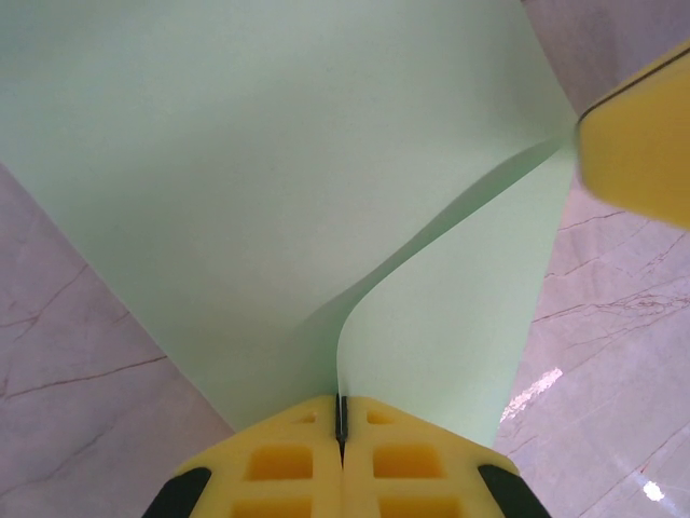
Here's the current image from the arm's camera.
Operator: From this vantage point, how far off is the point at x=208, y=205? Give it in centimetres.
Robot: About 7.8 cm.
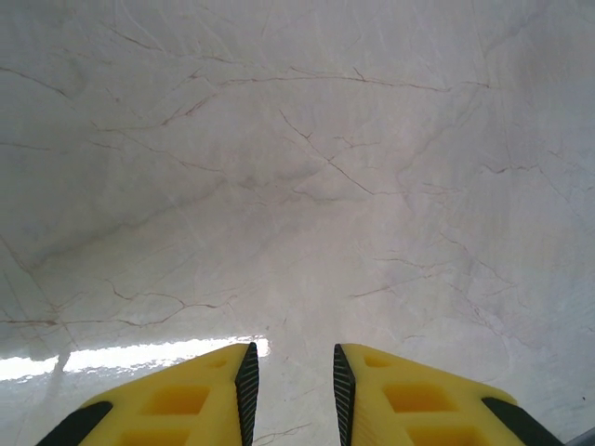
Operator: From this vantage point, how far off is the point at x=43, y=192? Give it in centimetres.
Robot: About 10.4 cm.
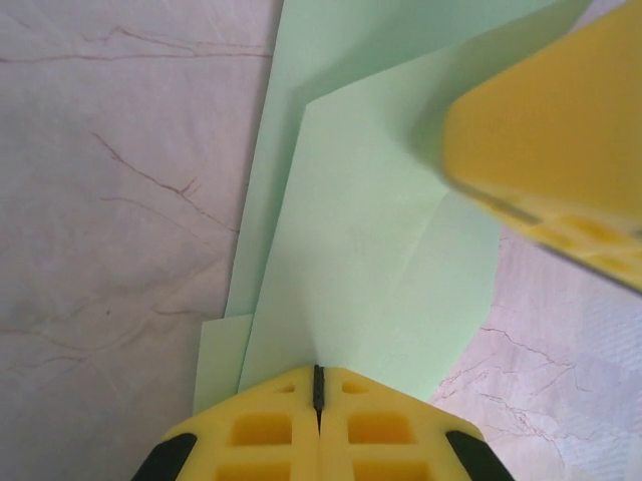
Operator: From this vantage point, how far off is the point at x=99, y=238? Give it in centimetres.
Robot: About 6.5 cm.
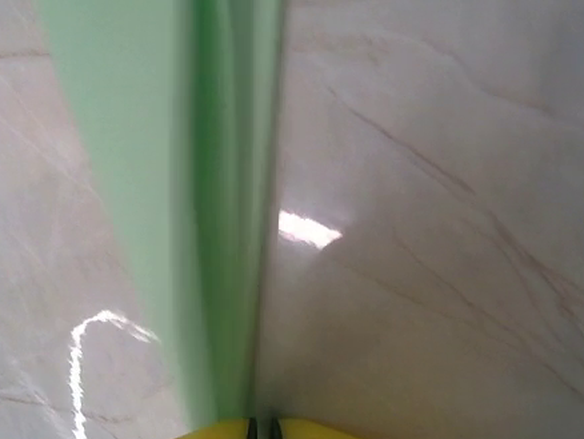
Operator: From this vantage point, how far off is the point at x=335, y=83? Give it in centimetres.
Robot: About 6.6 cm.
